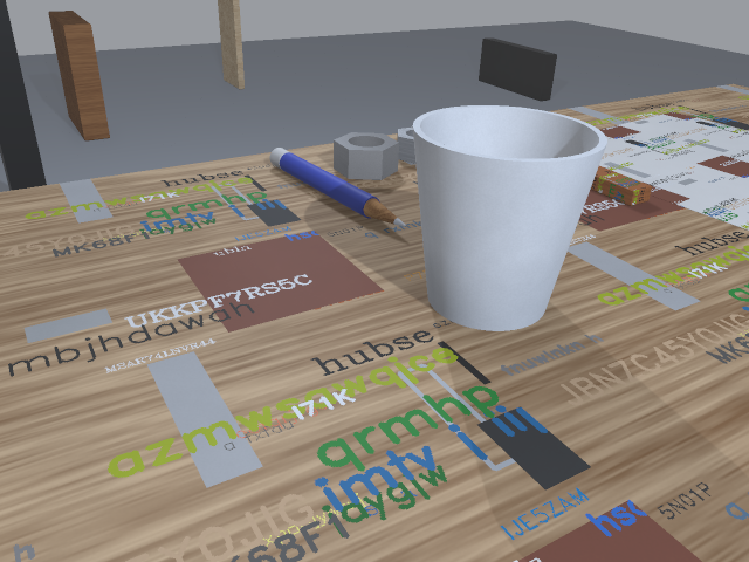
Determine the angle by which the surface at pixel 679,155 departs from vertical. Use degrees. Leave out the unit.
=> 90
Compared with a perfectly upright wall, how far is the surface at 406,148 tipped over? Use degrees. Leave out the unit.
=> 0
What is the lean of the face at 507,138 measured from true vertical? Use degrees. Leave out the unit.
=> 9
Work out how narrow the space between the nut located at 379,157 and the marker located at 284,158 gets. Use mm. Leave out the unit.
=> 19
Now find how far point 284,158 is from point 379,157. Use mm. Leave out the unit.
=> 63
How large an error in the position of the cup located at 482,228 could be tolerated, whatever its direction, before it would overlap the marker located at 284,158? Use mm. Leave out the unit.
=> 45
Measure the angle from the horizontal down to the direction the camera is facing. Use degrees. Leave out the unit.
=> 29
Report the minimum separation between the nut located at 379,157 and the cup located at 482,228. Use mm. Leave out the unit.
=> 127
